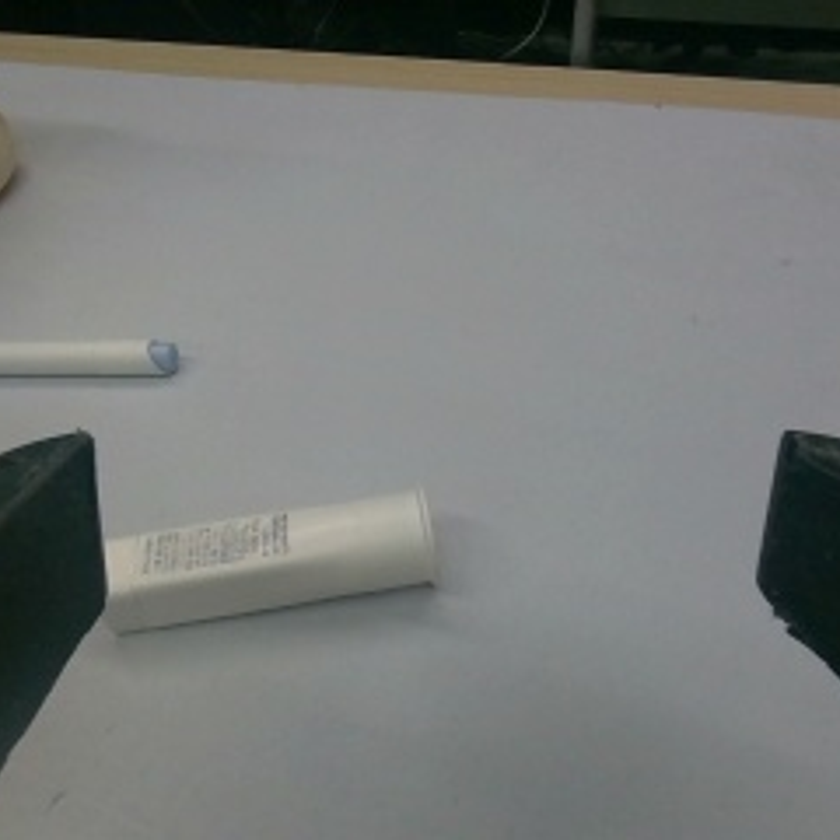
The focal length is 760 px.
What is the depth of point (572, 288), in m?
0.284
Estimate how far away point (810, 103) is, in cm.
40.7
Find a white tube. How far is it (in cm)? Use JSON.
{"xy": [285, 558], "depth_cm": 18.9}
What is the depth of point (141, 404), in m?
0.265
